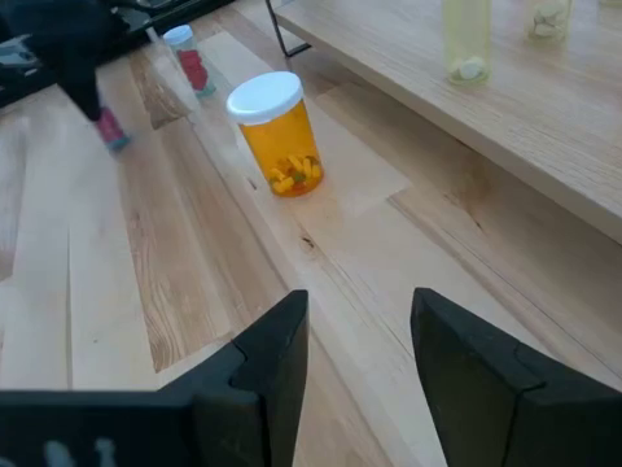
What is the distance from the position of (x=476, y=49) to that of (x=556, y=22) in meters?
0.052

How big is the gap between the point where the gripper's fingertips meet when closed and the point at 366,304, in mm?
101

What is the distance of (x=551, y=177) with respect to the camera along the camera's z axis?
172mm

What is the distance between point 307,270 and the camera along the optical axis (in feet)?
0.765

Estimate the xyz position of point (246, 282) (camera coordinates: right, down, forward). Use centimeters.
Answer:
(-3.6, 2.8, 24.1)

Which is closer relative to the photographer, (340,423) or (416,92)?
(340,423)

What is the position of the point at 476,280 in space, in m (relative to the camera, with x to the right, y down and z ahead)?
(0.080, 0.023, 0.200)

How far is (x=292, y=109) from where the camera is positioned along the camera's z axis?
239 millimetres

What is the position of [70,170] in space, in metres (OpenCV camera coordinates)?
(-0.228, -0.059, 0.402)

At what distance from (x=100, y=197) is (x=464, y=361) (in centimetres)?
34.8

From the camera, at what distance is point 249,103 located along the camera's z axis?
0.243m

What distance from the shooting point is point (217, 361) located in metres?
0.067

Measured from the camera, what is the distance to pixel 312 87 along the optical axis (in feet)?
1.239

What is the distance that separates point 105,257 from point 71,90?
15.4 centimetres

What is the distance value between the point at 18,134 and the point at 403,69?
478mm

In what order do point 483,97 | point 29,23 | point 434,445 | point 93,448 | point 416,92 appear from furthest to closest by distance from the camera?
point 29,23
point 416,92
point 483,97
point 434,445
point 93,448

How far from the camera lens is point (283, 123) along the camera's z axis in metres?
0.241

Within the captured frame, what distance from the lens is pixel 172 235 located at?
0.289m

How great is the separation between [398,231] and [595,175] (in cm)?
9.9

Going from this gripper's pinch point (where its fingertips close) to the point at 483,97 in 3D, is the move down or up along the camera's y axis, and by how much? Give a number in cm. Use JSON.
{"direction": "up", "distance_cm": 9.1}

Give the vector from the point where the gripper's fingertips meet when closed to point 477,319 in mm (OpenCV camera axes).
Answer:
(20, -2, -25)

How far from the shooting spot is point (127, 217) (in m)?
0.320

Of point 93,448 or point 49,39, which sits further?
point 49,39

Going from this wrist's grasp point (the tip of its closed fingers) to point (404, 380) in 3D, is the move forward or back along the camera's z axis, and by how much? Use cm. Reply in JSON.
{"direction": "forward", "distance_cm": 6.8}

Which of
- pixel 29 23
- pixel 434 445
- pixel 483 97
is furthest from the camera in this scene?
pixel 29 23

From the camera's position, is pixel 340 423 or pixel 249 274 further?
pixel 249 274

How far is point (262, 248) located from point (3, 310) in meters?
0.186
